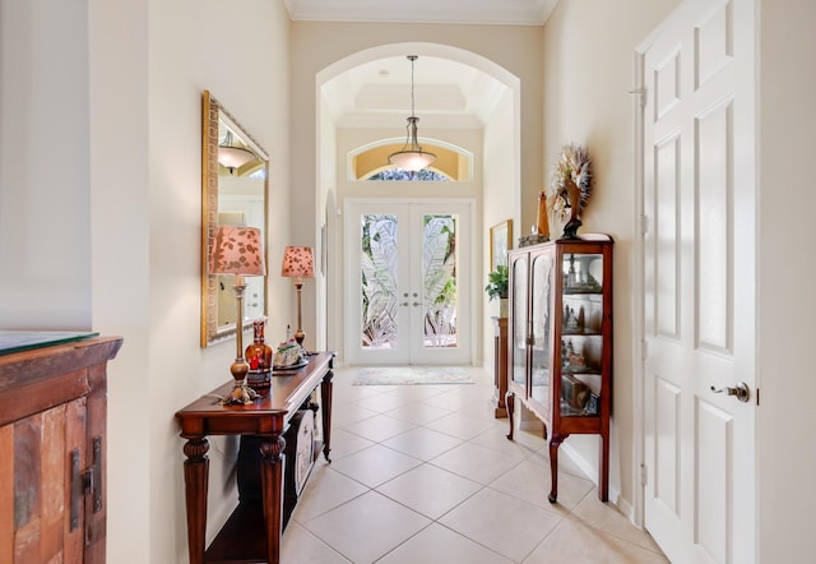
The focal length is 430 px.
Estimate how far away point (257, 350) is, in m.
2.201
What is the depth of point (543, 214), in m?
3.193
